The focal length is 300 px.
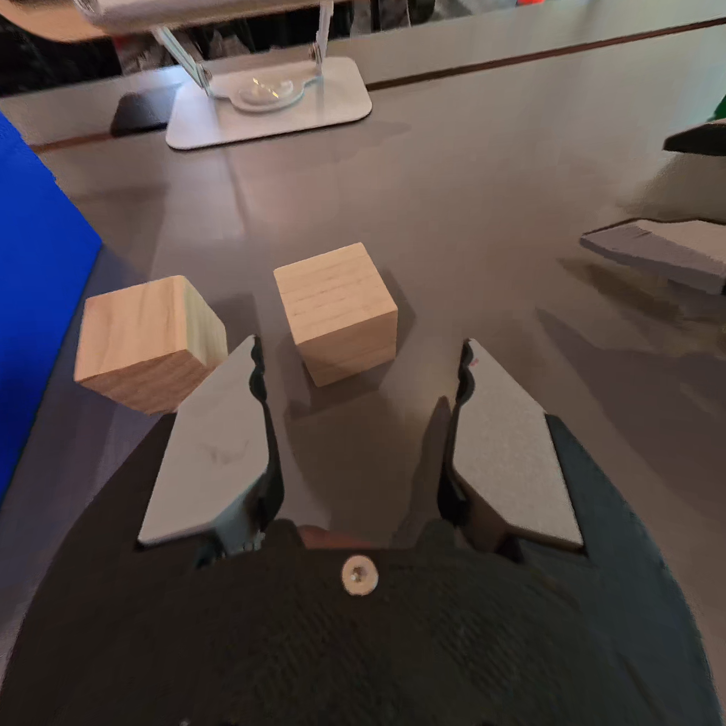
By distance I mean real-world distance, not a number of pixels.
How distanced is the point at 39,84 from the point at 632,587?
2379 mm

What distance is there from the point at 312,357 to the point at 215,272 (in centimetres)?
13.7

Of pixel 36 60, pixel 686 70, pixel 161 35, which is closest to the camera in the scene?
pixel 161 35

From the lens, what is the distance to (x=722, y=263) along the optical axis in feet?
0.387

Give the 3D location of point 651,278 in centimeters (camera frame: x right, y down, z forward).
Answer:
(19.3, -5.6, 20.4)

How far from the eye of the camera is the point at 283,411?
0.177m

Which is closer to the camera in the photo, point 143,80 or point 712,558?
point 712,558

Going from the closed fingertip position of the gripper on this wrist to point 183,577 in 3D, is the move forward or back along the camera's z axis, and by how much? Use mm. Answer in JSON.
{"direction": "back", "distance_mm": 100}

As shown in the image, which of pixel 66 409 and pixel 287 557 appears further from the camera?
pixel 66 409

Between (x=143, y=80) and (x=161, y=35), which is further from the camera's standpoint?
(x=143, y=80)

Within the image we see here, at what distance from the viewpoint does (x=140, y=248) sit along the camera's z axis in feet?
0.829

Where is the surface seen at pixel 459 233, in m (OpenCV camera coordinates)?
(0.075, -0.101, 0.236)

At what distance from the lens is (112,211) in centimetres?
27.9

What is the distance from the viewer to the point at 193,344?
0.152 m

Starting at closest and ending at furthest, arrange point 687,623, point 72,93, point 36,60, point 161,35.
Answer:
1. point 687,623
2. point 161,35
3. point 72,93
4. point 36,60

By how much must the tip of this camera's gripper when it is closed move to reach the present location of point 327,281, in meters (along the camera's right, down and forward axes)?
(-0.018, -0.027, 0.002)

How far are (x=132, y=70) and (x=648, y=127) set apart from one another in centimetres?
325.1

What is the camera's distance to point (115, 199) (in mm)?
289

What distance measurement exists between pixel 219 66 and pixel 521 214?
1.523 ft

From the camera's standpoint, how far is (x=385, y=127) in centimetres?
31.7

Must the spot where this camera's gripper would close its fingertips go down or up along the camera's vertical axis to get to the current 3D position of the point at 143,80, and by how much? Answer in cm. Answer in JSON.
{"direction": "up", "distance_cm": 36.9}

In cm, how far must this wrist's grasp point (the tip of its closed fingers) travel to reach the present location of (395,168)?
21.3

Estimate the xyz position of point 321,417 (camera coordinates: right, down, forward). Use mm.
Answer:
(-24, 31, 174)

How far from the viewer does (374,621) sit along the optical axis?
4.5 cm

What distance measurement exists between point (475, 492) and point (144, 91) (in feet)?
1.948

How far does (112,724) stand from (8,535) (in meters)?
0.197

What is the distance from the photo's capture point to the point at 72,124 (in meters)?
0.368
